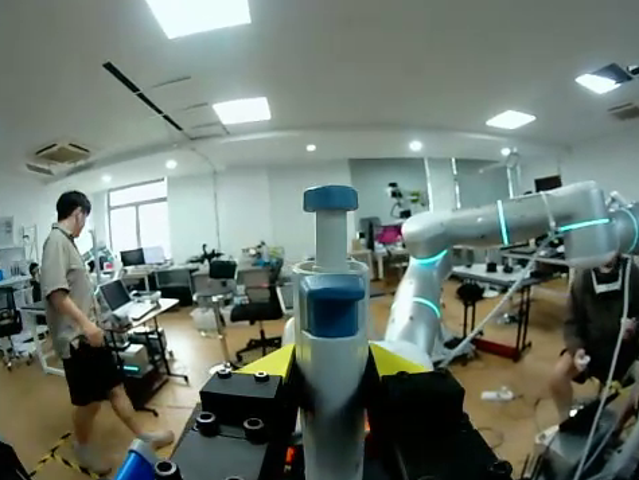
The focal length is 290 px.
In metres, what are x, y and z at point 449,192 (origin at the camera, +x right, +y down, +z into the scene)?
(2.806, -1.018, 5.662)

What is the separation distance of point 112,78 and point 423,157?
5651 mm

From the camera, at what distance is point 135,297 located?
6.823 ft

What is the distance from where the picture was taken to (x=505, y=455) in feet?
3.11

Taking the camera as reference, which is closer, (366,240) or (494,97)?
(494,97)

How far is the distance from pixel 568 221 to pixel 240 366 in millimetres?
2718

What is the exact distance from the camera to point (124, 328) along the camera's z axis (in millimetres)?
1512

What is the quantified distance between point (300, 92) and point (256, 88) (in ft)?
1.56

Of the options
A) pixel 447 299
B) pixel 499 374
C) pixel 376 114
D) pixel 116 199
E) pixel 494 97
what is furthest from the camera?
pixel 116 199

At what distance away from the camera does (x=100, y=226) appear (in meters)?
4.88

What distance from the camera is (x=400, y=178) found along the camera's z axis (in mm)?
5620

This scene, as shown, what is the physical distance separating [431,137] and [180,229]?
4805 millimetres

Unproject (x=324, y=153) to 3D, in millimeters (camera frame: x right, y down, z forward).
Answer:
(92, -1545, 4979)

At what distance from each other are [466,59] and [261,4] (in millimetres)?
1832

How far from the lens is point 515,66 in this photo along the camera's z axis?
1889mm

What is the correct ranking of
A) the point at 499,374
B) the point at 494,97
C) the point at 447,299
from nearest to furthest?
the point at 499,374, the point at 494,97, the point at 447,299

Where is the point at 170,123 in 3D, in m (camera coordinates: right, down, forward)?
(-1.773, -1.375, 2.844)

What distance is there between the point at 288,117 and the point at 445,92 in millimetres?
1952

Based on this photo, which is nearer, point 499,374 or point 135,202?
point 499,374

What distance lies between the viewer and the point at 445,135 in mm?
4102

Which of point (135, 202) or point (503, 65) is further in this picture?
point (135, 202)

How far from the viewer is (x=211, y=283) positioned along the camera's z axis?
2.59 metres

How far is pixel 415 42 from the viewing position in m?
1.80
